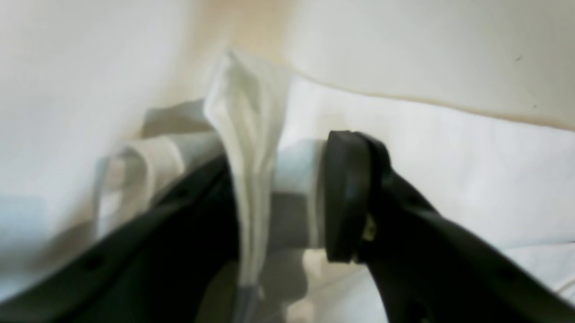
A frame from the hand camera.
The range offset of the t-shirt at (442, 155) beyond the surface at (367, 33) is 1 inch.
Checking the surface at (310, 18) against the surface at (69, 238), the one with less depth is the surface at (69, 238).
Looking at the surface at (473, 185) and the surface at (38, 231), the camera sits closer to the surface at (38, 231).
